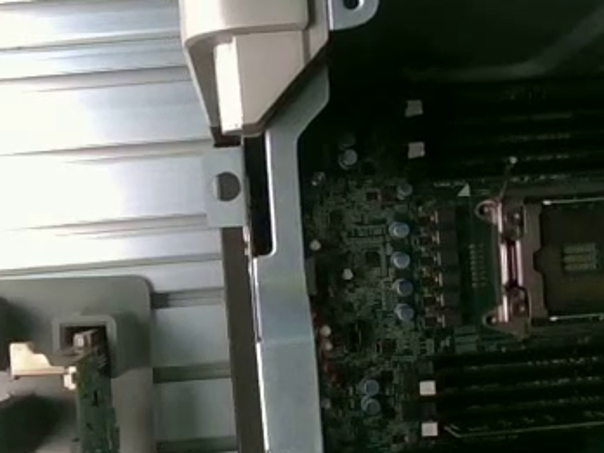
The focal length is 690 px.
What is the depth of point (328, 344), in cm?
33.7
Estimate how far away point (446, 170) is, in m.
0.342
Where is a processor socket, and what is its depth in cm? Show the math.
Position in the image: (580, 245)
Edges: (572, 184), (584, 322)
Span in the image = √((584 - 572)² + (322 - 184)²) = 139 px
Actual span ≈ 7.0 cm
Depth = focal length · actual span / span in the image = 690 · 7.0 / 139 = 34.7 cm
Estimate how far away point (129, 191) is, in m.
0.361
